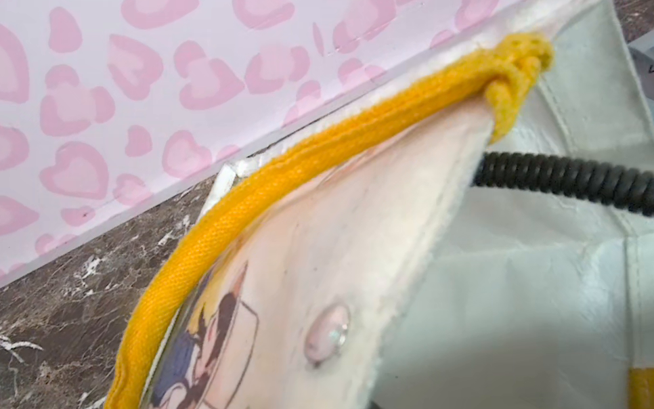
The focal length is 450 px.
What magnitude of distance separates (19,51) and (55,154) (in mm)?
105

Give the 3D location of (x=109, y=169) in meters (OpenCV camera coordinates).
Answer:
(-0.255, -0.036, 0.515)

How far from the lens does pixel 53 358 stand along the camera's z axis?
0.412 meters

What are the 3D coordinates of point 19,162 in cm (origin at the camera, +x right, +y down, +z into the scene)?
(-33.3, -4.1, 47.0)

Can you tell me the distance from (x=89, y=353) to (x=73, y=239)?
0.166m

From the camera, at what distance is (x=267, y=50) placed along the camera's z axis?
0.511 meters

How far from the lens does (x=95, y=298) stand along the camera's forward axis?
44.7cm

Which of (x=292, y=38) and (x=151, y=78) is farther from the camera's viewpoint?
(x=292, y=38)

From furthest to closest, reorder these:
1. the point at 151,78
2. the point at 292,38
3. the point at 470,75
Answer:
the point at 292,38
the point at 151,78
the point at 470,75

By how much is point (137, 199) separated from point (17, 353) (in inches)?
8.13

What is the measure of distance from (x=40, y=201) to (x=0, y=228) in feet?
0.195

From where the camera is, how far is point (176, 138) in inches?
20.70

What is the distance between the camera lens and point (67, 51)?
1.416 feet

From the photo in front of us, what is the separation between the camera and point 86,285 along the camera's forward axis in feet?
1.522

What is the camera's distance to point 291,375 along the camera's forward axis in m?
0.090

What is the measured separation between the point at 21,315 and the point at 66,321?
0.069 metres

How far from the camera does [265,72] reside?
524 mm

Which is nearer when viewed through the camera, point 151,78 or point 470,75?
point 470,75

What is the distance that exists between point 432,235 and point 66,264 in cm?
52.1

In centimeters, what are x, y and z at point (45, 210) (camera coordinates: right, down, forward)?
(-33.5, 0.8, 51.1)

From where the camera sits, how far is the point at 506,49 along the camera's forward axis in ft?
0.331

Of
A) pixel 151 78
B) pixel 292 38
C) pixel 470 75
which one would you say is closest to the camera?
pixel 470 75
